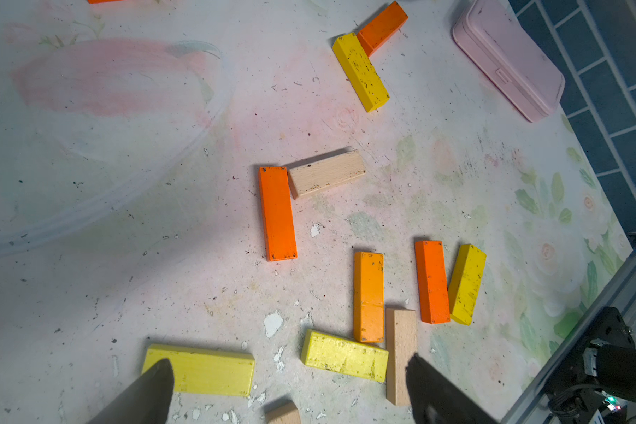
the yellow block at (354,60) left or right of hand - Right
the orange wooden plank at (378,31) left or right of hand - Right
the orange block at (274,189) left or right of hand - Left
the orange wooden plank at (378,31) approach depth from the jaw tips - 30.9 centimeters
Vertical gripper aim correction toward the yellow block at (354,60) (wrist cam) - Up
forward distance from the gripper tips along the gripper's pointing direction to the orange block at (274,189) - 16.4 centimeters
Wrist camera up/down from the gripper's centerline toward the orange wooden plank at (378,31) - Up
